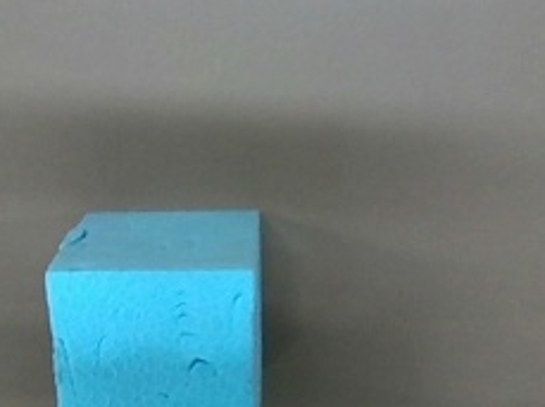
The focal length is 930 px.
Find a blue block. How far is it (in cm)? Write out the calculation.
Position in the image: (155, 296)
Edges: (54, 339), (261, 335)
Size in pixels = √((261 - 54)² + (339 - 335)²) = 207 px
Real size ≈ 5.8 cm
Depth = focal length × real size / size in pixels = 930 × 5.8 / 207 = 26.1 cm
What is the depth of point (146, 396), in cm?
26.0
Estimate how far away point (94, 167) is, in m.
0.311
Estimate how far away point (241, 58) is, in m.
0.303
